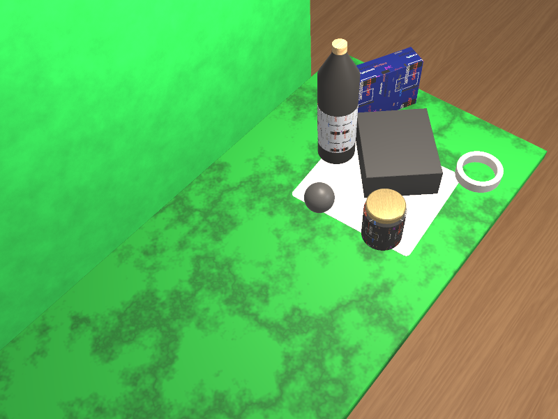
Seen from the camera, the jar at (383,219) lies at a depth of 1.1 m.
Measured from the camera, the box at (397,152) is 1.3 m away.
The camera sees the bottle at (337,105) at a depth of 1.2 m.
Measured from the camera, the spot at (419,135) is 1.3 m away.
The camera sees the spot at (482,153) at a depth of 1.3 m.
